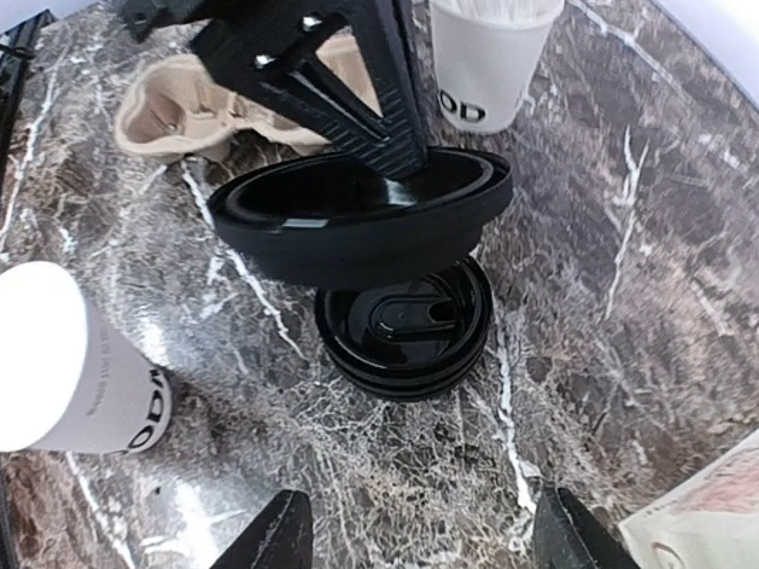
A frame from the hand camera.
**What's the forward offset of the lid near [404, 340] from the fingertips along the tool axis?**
14.8 cm

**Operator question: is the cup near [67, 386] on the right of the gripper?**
No

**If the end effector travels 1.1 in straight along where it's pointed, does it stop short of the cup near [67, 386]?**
Yes

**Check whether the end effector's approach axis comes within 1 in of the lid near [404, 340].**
No

